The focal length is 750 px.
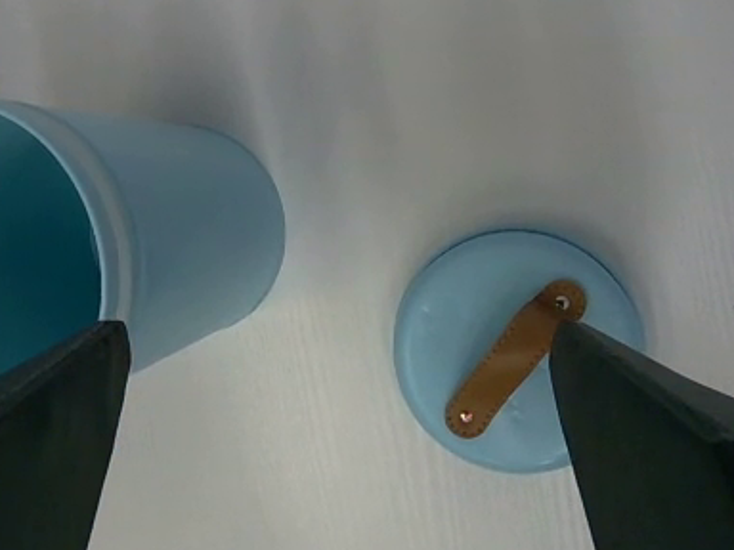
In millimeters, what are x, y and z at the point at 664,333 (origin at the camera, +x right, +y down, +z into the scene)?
(129, 25, 328)

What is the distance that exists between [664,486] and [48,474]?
0.087m

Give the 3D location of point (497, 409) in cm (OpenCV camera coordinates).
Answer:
(5.5, 5.7, 32.0)

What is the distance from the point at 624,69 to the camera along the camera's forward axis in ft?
1.041

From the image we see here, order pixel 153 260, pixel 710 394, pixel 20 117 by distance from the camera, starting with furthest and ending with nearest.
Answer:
pixel 153 260
pixel 20 117
pixel 710 394

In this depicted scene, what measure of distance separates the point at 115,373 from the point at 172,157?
0.495 ft

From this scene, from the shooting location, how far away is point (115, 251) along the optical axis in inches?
8.66

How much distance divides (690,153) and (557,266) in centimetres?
7.4

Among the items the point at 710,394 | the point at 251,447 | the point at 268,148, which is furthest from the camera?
the point at 251,447

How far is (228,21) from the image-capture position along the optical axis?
13.91 inches

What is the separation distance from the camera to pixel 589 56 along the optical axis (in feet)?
1.048

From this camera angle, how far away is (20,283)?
1.036 ft

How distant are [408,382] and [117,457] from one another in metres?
0.170

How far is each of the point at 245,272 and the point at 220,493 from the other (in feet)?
0.436

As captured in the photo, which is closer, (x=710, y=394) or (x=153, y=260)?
(x=710, y=394)

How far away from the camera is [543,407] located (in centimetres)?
32.1

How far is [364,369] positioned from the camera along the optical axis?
1.185 ft

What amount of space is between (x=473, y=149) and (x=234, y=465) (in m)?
0.198

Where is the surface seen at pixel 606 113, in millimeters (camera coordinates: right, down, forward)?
(103, -70, 321)

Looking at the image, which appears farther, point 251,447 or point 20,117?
point 251,447

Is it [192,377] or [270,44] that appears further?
[192,377]

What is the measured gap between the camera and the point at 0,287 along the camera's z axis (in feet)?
0.995

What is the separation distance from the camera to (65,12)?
0.372 metres
